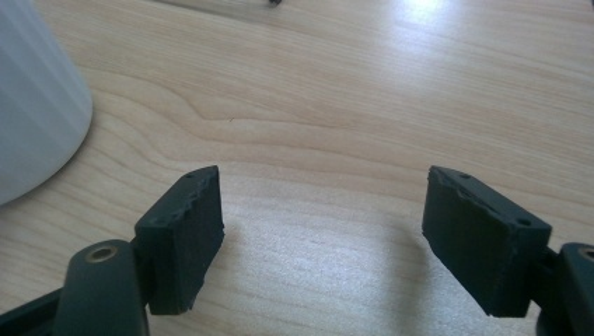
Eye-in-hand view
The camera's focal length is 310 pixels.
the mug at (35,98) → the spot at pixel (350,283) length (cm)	13.3
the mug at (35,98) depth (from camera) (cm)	11.1
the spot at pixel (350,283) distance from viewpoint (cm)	10.9
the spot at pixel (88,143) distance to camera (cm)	13.6
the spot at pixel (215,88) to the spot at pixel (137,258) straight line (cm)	10.8
